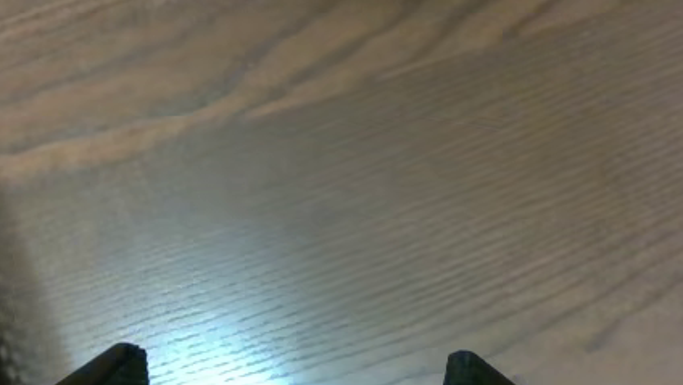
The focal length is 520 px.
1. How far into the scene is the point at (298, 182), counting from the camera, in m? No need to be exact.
The z-distance from the camera to the point at (298, 182) is 0.28m.
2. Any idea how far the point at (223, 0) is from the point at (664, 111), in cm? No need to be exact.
The distance of the point at (223, 0) from the point at (664, 111) is about 24cm.
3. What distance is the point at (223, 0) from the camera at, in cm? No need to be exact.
From the lens, the point at (223, 0) is about 27cm away.
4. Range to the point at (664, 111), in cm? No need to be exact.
The depth of the point at (664, 111) is 30cm.
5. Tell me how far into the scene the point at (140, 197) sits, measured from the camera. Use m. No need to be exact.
From the lens, the point at (140, 197) is about 0.27m away.
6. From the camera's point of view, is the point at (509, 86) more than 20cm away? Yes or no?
Yes.
